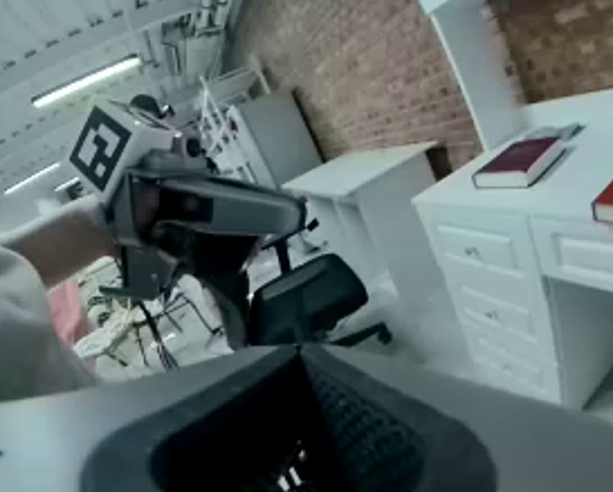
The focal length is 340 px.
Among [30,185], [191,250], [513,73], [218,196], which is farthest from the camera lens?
[30,185]

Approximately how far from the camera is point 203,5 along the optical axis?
251.4 cm

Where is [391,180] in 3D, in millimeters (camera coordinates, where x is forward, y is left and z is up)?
(1617, -417, 310)

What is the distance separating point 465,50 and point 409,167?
716mm

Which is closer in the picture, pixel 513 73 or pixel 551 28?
pixel 551 28

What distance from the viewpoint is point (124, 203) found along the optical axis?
0.776 feet

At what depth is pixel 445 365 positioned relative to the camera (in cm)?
134.3

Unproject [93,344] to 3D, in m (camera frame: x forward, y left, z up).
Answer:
(1.783, 1.202, -0.599)

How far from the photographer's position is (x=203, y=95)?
3.343 metres

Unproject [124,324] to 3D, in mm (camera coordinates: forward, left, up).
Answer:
(1972, 1101, -508)

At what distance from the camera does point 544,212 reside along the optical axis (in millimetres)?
593

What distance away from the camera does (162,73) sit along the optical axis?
4067mm

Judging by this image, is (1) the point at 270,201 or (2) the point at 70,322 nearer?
(1) the point at 270,201

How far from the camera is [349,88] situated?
6.974ft

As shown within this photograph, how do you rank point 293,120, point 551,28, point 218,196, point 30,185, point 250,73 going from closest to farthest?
point 218,196
point 551,28
point 293,120
point 250,73
point 30,185

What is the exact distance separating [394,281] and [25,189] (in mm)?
4913

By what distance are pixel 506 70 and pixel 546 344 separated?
989 millimetres

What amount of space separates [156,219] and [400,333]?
1.567 meters

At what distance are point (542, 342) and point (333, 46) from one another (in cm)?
200.4

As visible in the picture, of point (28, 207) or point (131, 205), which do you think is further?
point (28, 207)

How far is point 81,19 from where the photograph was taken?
227.8 centimetres

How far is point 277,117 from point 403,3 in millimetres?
1701

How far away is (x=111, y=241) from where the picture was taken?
0.278m
